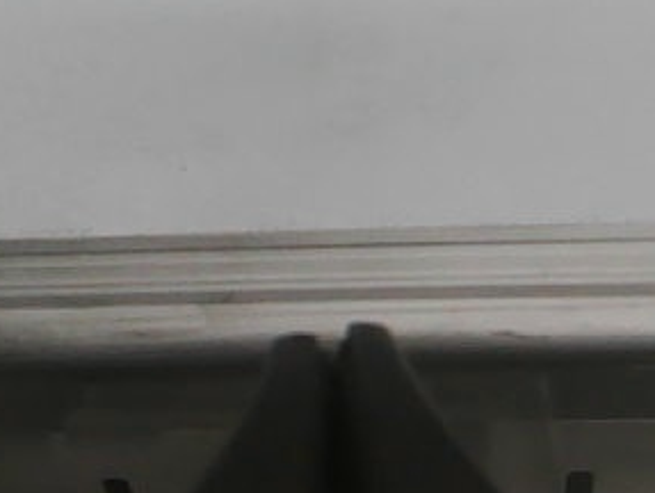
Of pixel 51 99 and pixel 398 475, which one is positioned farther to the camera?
pixel 51 99

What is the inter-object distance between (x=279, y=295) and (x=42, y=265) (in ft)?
0.130

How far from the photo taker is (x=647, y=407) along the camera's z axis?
8.01 inches

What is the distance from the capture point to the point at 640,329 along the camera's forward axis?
17.8 centimetres

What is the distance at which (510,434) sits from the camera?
21.9 centimetres

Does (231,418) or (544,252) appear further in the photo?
(231,418)

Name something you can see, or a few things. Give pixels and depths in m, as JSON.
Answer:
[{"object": "rail", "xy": [336, 284], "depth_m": 0.180}]

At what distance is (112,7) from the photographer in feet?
0.603

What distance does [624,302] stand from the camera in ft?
0.582

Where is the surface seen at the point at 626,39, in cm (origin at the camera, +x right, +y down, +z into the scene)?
(4.8, -3.3, 17.7)

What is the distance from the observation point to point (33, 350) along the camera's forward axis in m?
0.184

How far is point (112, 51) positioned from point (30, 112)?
0.017m

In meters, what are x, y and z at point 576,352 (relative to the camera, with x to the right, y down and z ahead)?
(0.039, 0.017, 0.180)

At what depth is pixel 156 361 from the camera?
0.609 feet

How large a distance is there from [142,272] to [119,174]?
1.7cm

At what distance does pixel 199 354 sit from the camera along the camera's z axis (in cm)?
18.3

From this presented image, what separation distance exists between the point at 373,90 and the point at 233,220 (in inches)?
1.23

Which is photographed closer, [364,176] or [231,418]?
[364,176]
